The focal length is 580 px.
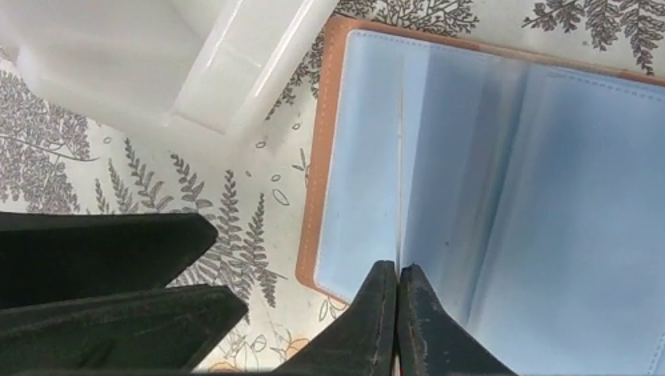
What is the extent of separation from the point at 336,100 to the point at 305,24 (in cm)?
3.8

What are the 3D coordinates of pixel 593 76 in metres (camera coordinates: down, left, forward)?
(-0.031, -0.073, 0.154)

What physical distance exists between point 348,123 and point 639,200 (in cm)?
9.8

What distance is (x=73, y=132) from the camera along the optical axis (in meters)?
0.334

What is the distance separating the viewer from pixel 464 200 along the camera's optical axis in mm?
181

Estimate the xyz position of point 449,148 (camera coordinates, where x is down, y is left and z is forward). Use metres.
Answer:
(-0.012, -0.037, 0.180)

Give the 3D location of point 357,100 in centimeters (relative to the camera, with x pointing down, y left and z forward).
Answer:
(-3.0, -0.9, 19.8)

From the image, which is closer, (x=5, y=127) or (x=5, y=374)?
(x=5, y=374)

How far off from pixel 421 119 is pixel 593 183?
57 mm

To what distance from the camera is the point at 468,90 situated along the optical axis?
0.574 feet

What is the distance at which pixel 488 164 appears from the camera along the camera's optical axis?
176 mm

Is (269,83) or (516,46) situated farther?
(269,83)

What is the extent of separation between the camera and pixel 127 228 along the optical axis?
0.204m

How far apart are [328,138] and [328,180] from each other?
0.056ft

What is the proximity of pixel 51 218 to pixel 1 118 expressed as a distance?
0.216 m

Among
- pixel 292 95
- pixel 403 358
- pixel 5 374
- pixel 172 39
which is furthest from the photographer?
pixel 172 39

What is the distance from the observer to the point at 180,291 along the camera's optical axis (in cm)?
16.6

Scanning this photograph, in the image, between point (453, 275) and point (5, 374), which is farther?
point (453, 275)

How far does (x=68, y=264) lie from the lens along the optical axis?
0.667 ft

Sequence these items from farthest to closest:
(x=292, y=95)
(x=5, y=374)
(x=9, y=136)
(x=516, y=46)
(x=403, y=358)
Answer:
(x=9, y=136) > (x=292, y=95) > (x=516, y=46) > (x=5, y=374) > (x=403, y=358)

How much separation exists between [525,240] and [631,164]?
0.038m

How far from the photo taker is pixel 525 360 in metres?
0.169

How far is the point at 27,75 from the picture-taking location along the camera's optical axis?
194 millimetres
